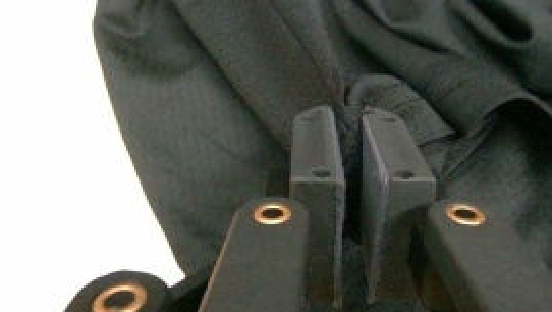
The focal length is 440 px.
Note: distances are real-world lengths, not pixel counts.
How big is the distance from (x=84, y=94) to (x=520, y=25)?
0.14 meters

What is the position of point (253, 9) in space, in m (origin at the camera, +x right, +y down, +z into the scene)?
(-0.007, -0.049, 0.144)

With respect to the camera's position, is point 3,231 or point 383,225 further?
point 3,231

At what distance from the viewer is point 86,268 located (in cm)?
12.7

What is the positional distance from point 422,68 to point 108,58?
4.16 inches

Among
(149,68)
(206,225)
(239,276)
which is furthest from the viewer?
(149,68)

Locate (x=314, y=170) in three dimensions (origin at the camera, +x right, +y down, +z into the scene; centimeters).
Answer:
(0.7, 0.3, 8.3)

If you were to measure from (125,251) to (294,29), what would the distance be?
0.08 meters

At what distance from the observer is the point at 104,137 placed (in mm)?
144

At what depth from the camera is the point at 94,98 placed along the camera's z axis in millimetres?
152

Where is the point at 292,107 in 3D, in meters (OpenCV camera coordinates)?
(0.005, -0.014, 0.126)

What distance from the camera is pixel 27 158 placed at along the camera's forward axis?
0.14 metres

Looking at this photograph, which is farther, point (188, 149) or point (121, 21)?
point (121, 21)

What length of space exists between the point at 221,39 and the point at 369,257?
0.298 ft

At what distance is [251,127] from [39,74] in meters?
0.08

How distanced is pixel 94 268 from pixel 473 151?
114mm

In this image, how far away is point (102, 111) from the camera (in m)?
0.15

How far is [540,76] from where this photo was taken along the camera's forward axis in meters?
0.12

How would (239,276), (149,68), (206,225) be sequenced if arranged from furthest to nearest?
(149,68), (206,225), (239,276)

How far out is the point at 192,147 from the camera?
12.5 centimetres

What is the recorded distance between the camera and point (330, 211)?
8.1cm

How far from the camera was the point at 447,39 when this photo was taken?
5.61 inches

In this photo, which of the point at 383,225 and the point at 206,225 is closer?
the point at 383,225
